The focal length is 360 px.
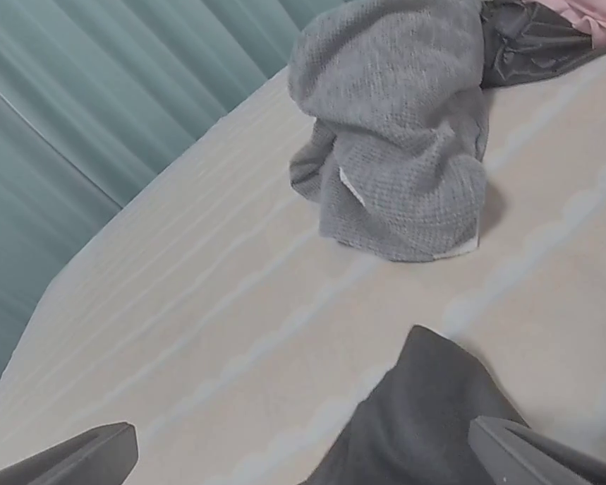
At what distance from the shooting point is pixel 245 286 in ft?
1.000

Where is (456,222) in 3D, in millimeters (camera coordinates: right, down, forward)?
(75, -10, 172)

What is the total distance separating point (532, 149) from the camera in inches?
8.21

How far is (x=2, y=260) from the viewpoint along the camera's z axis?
144.7 centimetres

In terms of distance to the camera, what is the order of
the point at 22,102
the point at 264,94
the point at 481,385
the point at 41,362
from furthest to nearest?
1. the point at 22,102
2. the point at 264,94
3. the point at 41,362
4. the point at 481,385

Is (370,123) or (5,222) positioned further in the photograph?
(5,222)

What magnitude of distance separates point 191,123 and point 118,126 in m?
0.287

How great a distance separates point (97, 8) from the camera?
104.2cm

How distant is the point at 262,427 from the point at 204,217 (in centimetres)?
35.5

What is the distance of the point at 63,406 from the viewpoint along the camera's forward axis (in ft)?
1.253

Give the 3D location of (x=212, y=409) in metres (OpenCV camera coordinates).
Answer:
(-0.060, 0.111, 0.225)

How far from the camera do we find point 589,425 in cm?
10.1

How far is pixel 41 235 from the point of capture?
1.430 meters

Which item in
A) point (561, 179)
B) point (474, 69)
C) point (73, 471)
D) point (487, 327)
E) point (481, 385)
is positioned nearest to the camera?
point (73, 471)

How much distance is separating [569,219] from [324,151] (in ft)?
0.685

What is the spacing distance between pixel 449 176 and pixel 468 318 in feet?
0.229

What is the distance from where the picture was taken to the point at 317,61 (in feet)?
0.821

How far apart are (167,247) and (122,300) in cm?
10.2

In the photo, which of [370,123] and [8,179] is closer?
[370,123]

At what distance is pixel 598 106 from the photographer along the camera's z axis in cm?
19.2

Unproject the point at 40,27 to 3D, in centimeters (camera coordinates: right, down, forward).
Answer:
(-94.2, -78.2, 102.0)

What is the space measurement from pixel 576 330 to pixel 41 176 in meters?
1.700

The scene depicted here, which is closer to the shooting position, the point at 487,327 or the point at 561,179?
the point at 487,327
